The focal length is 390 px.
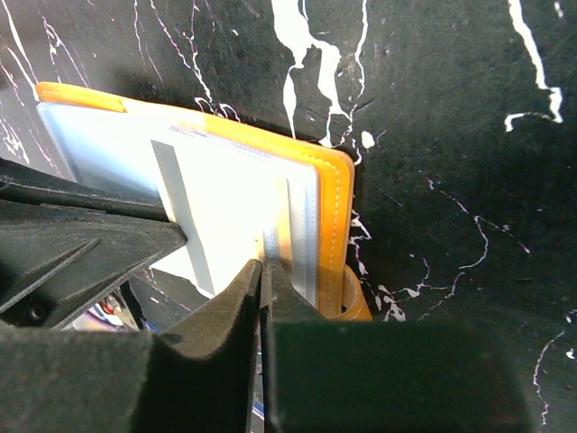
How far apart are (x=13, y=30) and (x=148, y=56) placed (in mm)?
124

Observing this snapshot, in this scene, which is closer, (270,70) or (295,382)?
(295,382)

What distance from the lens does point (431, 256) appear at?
11.3cm

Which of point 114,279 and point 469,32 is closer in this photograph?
point 469,32

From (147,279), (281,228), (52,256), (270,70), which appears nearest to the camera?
(270,70)

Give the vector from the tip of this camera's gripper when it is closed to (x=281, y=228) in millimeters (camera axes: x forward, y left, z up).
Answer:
(-11, -8, 15)

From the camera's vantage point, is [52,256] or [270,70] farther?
[52,256]

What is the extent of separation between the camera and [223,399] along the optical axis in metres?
0.056

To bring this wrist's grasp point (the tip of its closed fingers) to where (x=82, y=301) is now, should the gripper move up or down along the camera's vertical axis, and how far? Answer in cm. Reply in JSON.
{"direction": "down", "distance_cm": 1.9}

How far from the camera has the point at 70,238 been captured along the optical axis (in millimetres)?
156

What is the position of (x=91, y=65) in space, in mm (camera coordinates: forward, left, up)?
(178, 91, 70)

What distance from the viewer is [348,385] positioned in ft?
0.100

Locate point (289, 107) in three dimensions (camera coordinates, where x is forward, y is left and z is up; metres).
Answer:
(0.118, 0.000, 0.033)

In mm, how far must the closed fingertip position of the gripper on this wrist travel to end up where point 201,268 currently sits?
49

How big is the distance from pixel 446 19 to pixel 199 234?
0.408 feet

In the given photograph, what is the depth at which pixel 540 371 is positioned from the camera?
4.28 inches

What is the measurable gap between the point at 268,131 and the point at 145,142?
58 mm

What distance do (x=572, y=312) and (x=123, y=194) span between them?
0.168 meters

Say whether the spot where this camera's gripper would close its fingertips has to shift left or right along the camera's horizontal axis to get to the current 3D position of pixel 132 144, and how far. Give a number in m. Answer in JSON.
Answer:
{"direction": "left", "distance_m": 0.055}

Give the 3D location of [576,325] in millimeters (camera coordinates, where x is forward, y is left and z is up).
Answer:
(96, -70, -27)

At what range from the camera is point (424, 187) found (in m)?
0.103

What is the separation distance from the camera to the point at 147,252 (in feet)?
0.561

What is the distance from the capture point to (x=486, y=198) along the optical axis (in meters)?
0.094

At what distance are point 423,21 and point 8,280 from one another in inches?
6.94

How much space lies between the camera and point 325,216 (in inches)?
4.93

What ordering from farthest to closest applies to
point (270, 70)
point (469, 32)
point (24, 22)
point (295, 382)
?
point (24, 22), point (270, 70), point (469, 32), point (295, 382)

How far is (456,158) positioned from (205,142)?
0.272 ft
